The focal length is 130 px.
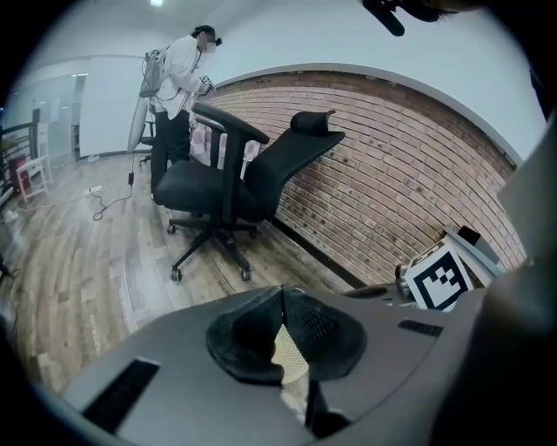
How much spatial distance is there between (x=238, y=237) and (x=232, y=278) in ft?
1.213

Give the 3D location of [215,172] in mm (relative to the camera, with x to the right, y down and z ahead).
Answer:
(-379, -287, 704)

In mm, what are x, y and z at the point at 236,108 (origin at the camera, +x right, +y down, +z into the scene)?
(-557, -1441, 1339)

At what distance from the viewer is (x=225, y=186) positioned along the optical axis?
410 mm

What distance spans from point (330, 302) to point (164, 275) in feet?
2.763

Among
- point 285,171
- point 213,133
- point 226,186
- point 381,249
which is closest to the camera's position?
point 226,186

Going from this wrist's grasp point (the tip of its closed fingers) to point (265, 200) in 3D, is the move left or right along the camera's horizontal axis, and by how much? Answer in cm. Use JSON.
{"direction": "left", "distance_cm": 8.5}

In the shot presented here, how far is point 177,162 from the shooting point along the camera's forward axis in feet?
2.059

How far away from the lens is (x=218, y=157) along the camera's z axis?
79.8cm

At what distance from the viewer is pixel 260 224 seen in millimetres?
1265

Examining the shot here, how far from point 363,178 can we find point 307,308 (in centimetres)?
92.5

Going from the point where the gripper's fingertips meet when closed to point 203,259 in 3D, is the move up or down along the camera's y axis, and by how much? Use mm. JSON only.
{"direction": "down", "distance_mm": 185}

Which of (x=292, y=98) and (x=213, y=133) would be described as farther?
(x=292, y=98)

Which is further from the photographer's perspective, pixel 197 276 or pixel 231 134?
pixel 197 276

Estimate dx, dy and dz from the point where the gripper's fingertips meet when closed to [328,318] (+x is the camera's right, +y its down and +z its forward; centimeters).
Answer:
(1.8, 0.0, -5.1)

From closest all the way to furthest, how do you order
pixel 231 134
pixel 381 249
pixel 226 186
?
pixel 231 134, pixel 226 186, pixel 381 249

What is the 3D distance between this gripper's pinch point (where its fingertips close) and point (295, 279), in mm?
817

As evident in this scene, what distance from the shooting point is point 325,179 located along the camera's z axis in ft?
2.999

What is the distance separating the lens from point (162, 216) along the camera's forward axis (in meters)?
0.871

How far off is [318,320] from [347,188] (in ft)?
3.054

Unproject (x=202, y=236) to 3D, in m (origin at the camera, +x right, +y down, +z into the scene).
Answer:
(-0.455, 0.093, 0.706)

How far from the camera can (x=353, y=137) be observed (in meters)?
0.725

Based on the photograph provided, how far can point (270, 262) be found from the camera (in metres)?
0.900

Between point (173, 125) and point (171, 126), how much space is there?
0.019m

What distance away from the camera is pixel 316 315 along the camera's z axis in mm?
67

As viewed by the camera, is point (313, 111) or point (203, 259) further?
point (313, 111)

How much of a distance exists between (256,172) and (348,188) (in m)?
0.625
